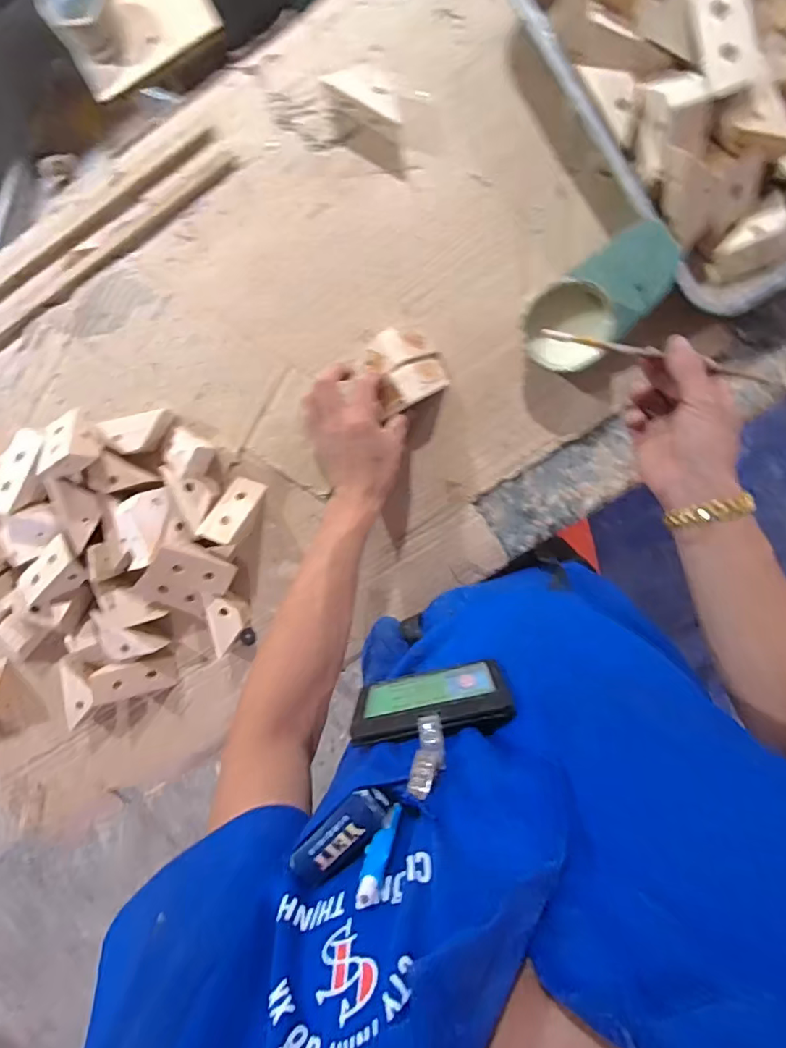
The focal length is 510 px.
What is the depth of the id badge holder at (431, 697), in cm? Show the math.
Edges: (352, 718), (513, 699)
Actual size ~ 10.5 cm
Size in the image = sqrt((513 - 352)**2 + (718 - 699)**2) = 162 px
Depth = focal length * actual size / size in the image = 510 * 10.5 / 162 = 33.1 cm
